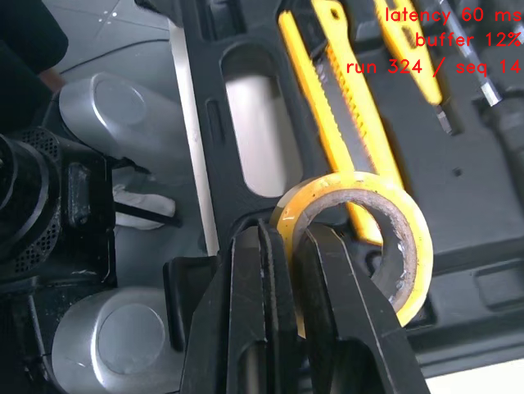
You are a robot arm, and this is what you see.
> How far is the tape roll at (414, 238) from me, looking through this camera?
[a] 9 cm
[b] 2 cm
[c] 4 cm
a
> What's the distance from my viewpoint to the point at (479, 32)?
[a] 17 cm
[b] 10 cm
a
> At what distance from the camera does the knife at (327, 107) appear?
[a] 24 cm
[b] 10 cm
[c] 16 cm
c
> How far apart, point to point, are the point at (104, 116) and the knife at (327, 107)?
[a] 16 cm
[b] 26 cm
b
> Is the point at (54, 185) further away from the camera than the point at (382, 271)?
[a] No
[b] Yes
b
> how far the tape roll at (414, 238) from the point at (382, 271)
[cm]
2 cm
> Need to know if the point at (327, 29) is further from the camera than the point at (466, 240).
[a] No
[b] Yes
b
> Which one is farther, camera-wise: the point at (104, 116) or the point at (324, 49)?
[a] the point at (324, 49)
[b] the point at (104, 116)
b
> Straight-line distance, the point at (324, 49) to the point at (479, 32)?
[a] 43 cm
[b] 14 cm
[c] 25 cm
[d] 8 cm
d
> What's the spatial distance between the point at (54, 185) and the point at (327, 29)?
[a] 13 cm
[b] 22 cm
b
